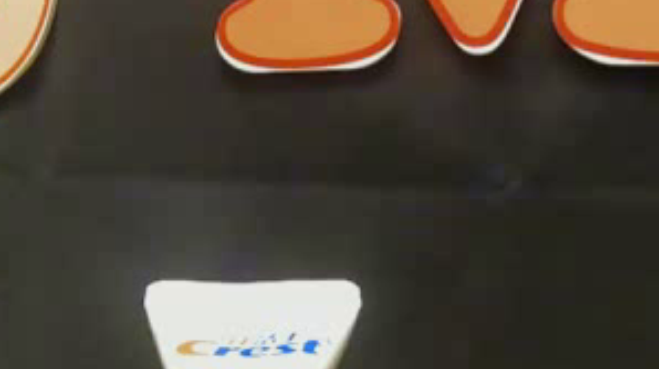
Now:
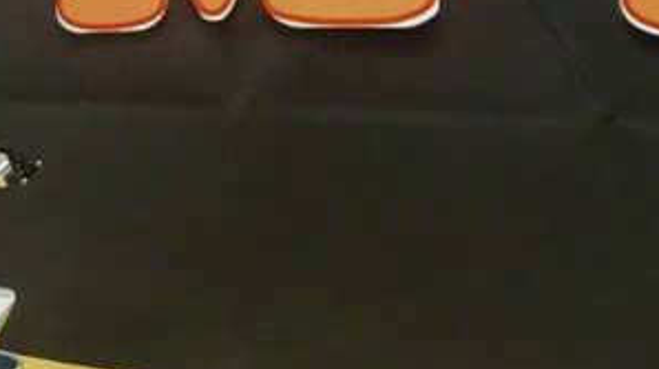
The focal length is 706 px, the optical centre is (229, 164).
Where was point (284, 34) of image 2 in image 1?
[584, 75]
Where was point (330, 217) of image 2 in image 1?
[644, 351]
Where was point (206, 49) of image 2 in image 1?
[460, 99]
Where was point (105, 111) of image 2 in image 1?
[293, 193]
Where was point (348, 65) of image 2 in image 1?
out of view
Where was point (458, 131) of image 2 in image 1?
out of view
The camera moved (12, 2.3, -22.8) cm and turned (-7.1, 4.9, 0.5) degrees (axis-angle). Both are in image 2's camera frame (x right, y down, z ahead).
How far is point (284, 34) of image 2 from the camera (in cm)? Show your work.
In image 1: (584, 75)
Lens distortion: too large to triangulate
Estimated depth ≈ 58.3 cm
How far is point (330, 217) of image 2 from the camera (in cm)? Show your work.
In image 1: (644, 351)
Lens distortion: too large to triangulate
Estimated depth ≈ 59.9 cm
